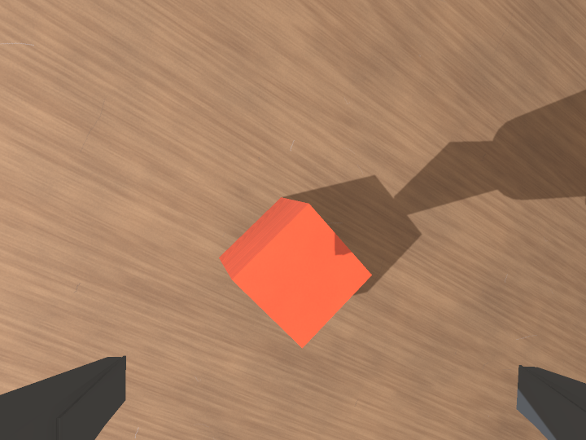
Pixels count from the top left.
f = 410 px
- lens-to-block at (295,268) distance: 0.19 meters
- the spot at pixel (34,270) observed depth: 0.21 meters
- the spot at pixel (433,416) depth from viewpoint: 0.29 meters
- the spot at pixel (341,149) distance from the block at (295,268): 0.09 meters
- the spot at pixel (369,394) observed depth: 0.27 meters
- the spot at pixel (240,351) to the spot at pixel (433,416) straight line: 0.15 meters
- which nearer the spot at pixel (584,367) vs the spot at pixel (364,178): The spot at pixel (364,178)
